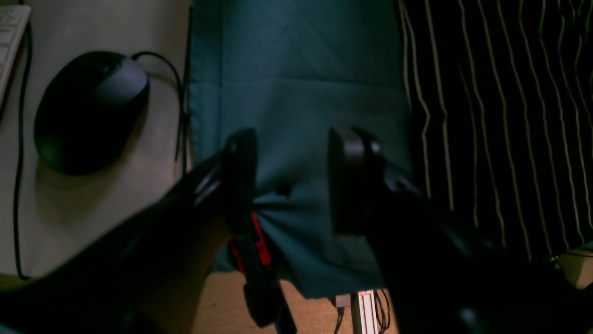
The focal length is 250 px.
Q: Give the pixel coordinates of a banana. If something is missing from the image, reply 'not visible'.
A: not visible
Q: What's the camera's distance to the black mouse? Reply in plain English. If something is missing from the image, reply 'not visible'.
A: The black mouse sits about 20.0 cm away.
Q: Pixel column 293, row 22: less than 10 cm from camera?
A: Nope.
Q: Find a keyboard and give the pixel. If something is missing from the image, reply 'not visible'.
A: column 11, row 38
